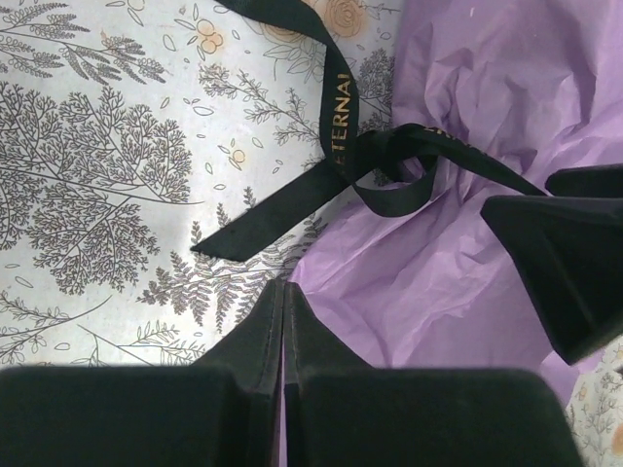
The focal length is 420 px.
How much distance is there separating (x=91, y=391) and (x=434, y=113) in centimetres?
24.3

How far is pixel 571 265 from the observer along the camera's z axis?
0.545 feet

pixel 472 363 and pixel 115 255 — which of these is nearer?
pixel 115 255

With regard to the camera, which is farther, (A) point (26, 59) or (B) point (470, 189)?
(B) point (470, 189)

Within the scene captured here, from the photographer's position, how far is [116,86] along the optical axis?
0.691 ft

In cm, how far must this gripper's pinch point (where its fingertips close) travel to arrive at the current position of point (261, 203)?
11.3

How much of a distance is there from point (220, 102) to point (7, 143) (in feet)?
0.354

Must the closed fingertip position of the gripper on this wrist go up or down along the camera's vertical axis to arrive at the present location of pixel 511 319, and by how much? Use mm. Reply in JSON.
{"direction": "down", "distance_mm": 28}

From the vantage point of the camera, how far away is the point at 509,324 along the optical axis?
237 mm

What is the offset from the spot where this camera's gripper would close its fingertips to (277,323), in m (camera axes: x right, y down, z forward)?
(0.001, 0.002, -0.046)

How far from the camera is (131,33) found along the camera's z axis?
0.694 ft

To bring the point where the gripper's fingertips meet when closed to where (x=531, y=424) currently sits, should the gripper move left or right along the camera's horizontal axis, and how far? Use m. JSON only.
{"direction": "right", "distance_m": 0.025}

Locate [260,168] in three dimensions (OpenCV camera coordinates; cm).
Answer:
(-3.1, -3.9, 25.1)

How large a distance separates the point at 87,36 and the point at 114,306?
139 mm

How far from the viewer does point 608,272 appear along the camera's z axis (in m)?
0.152

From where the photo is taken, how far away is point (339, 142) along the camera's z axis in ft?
0.877

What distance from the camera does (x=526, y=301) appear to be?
23.8cm

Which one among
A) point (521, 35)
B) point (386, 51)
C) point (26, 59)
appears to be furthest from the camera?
point (386, 51)

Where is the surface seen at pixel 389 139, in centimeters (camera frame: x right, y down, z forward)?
(4.5, -5.4, 24.6)

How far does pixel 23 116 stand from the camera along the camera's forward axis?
0.193 meters

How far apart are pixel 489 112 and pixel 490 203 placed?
2.58 inches

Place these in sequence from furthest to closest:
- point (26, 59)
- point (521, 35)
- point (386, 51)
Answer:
point (386, 51) > point (521, 35) > point (26, 59)

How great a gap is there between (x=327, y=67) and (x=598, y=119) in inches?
6.07

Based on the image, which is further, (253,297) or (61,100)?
(253,297)

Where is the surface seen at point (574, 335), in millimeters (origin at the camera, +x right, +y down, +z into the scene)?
(102, 40, 166)

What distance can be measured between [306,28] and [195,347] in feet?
0.659

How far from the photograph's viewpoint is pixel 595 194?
200mm
